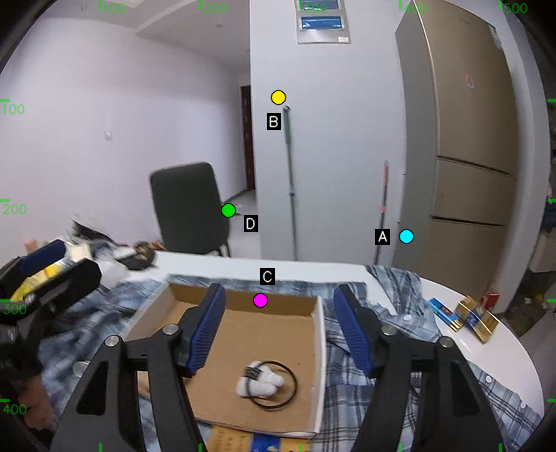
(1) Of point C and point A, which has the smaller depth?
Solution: point C
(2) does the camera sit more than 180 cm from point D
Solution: yes
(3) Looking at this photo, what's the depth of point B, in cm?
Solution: roughly 112.2 cm
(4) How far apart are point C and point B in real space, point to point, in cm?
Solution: roughly 124.3 cm
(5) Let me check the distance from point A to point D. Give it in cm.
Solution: roughly 256.1 cm
